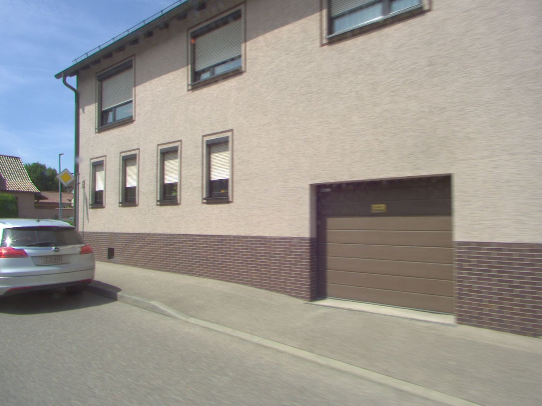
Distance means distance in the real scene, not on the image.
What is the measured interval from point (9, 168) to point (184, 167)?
104ft

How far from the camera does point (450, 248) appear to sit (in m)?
5.13

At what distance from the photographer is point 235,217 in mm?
7365

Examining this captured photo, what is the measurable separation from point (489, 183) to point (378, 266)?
2.15 m

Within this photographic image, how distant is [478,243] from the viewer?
15.1 ft

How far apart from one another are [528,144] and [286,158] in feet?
12.8

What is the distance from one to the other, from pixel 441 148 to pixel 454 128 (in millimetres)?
327

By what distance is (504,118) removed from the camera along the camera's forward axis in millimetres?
4514

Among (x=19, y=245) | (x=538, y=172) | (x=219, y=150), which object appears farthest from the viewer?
(x=219, y=150)

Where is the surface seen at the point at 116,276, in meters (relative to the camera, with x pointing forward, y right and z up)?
(8.08, -3.70, -1.70)

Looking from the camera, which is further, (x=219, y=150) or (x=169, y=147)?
(x=169, y=147)

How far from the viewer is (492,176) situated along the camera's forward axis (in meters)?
4.55

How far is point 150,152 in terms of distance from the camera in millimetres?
9347

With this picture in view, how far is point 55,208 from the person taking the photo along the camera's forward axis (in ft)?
108

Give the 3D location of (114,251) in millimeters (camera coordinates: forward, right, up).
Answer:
(10366, -4784, -1436)

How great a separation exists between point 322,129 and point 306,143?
16.1 inches

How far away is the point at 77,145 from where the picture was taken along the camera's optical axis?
11720 mm

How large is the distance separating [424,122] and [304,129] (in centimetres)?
218

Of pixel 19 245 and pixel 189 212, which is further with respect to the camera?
pixel 189 212

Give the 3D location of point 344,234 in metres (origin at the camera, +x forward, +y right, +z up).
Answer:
(6.21, 1.39, -0.57)

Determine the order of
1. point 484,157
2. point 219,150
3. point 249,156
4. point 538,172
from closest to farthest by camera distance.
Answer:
point 538,172 → point 484,157 → point 249,156 → point 219,150

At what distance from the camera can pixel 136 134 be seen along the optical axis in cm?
980

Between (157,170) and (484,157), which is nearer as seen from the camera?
(484,157)
